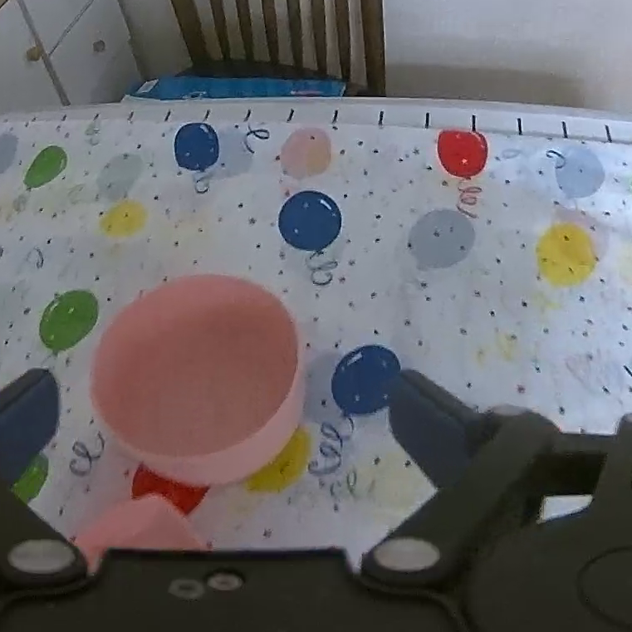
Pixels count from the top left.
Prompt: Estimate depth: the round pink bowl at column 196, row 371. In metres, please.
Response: 0.339 m

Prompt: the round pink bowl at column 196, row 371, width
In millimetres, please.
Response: 108 mm

